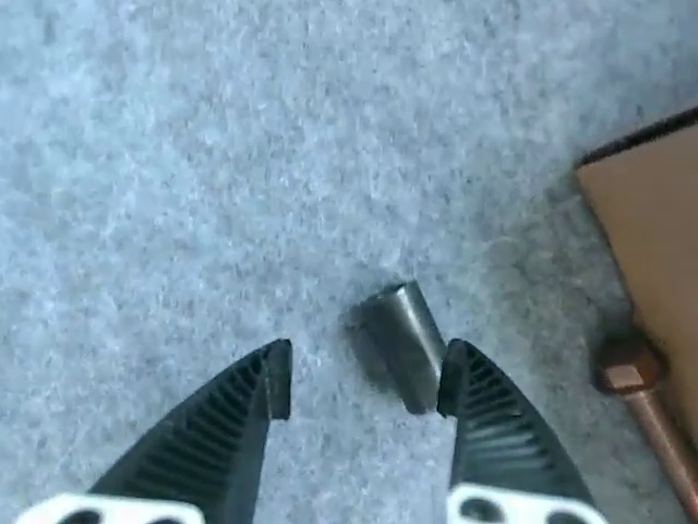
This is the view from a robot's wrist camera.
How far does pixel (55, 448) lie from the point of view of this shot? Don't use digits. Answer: Fourteen centimetres.
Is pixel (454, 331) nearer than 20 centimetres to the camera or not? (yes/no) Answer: Yes.
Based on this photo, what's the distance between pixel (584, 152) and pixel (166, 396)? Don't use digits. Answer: Fifteen centimetres.
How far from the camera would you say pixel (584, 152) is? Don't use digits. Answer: Fifteen centimetres.
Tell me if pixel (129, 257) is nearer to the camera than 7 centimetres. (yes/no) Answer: No.
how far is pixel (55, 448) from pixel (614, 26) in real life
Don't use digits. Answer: Twenty-one centimetres.
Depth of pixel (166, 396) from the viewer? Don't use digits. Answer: Fourteen centimetres.
